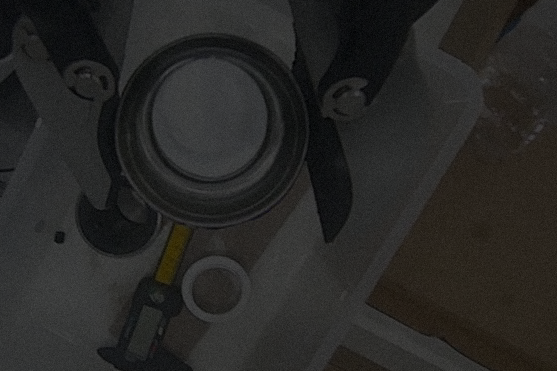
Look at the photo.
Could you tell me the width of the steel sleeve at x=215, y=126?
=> About 4.4 cm.
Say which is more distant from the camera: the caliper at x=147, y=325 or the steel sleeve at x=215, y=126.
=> It would be the caliper.
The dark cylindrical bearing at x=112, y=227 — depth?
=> The camera is 29.1 cm from the dark cylindrical bearing at x=112, y=227.
